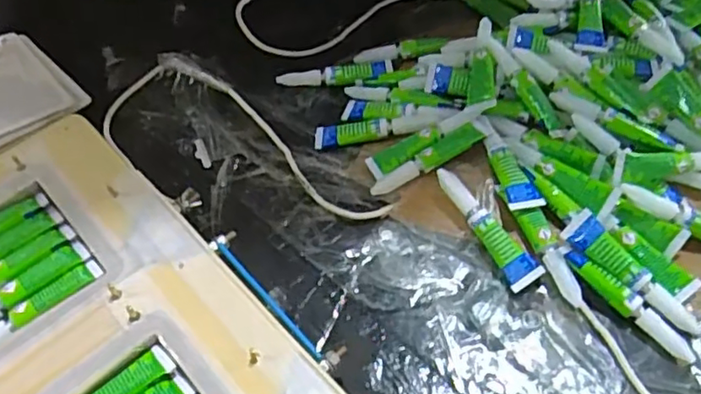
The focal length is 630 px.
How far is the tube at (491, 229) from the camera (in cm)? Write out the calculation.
Opposite edges: (442, 168), (524, 288)
Physical size ≈ 8.4 cm
Apparent size = sqrt((524 - 442)^2 + (288 - 168)^2) = 145 px
Distance from the camera = focal length * physical size / apparent size = 630 * 8.4 / 145 = 36.5 cm
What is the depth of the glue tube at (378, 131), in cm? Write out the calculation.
Opposite edges: (314, 137), (441, 119)
Physical size ≈ 8.5 cm
Apparent size = sqrt((441 - 314)^2 + (137 - 119)^2) = 128 px
Distance from the camera = focal length * physical size / apparent size = 630 * 8.5 / 128 = 41.8 cm
